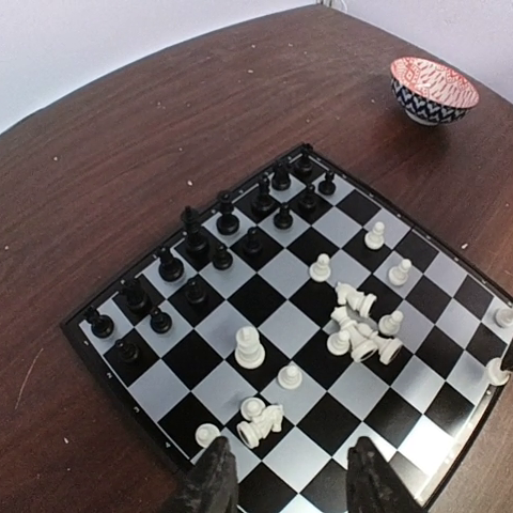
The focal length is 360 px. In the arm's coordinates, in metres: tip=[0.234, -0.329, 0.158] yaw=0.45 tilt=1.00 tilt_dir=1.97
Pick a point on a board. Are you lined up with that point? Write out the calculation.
Board: at (422, 405)
Spot straight below the gripper: (275, 463)
Offset right in the image ≈ 0.102 m
Offset up in the image ≈ 0.036 m
Image right, in the arm's axes = (cos(yaw), sin(yaw)) = (cos(0.45), sin(0.45)) = (0.900, 0.435)
Image up, in the arm's axes = (-sin(yaw), cos(yaw)) = (-0.435, 0.900)
Move = offset right × image right + offset up × image up = 0.102 × (0.900, 0.435) + 0.036 × (-0.435, 0.900) = (0.076, 0.077) m
New position = tip + move = (0.234, -0.329) + (0.076, 0.077) = (0.310, -0.252) m
Distance to move = √(0.076² + 0.077²) = 0.108 m
Lined up (within 0.02 m)? 0.108 ≥ 0.02, so no
